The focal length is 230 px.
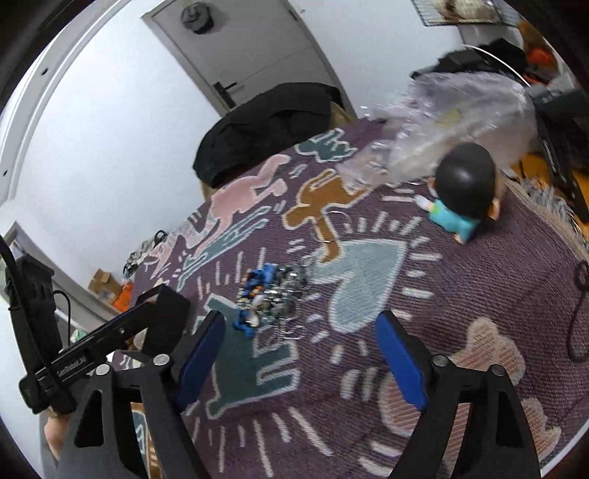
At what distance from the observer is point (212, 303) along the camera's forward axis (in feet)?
1.010

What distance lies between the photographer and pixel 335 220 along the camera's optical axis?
282mm

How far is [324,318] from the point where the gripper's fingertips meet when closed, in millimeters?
84

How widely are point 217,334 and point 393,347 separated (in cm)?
8.3

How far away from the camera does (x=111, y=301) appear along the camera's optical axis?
198.2 centimetres

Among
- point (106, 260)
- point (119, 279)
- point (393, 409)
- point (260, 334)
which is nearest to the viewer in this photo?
point (393, 409)

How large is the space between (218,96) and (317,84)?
1092mm

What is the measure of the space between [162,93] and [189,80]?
220 millimetres

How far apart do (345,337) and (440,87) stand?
0.322 m

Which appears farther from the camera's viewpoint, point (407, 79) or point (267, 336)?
point (407, 79)

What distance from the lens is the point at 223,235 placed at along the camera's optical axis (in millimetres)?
419

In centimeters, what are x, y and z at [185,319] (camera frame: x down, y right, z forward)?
(10.3, -17.7, 31.4)

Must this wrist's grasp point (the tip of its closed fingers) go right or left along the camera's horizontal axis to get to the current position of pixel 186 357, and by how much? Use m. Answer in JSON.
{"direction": "left", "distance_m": 0.045}

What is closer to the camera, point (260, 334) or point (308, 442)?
point (308, 442)

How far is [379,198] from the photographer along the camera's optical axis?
266mm

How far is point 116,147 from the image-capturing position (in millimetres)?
1213

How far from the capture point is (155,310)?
0.889 feet

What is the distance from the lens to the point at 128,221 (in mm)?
1636

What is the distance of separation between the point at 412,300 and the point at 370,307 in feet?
0.123

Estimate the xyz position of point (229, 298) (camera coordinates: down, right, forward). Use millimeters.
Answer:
(60, -93, 294)

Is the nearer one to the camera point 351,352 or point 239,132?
point 351,352

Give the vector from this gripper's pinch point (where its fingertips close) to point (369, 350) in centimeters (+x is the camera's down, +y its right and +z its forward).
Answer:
(4.1, 5.6, 3.5)

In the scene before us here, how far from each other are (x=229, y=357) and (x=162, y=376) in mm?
184

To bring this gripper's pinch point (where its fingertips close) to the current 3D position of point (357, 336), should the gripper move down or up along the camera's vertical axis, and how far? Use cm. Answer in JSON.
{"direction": "down", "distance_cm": 3.4}

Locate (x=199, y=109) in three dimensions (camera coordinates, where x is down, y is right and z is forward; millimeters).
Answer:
(-1026, -703, 1272)

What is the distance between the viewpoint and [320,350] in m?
0.187

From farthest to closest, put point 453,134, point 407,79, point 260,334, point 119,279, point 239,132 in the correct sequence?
1. point 119,279
2. point 407,79
3. point 239,132
4. point 260,334
5. point 453,134
